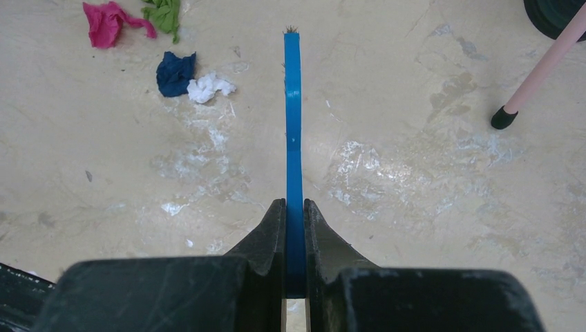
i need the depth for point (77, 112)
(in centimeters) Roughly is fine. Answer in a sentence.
From the viewpoint of this photo, point (77, 112) is 36 centimeters away.

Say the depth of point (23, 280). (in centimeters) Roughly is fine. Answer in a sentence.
The depth of point (23, 280) is 37 centimeters.

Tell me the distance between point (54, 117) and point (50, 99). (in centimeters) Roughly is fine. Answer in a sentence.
The estimated distance from point (50, 99) to point (54, 117) is 2 centimeters.

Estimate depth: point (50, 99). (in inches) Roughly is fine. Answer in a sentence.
Along the camera's viewing axis, point (50, 99) is 14 inches out.

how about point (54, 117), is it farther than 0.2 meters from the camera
Yes

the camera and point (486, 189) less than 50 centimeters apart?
Yes

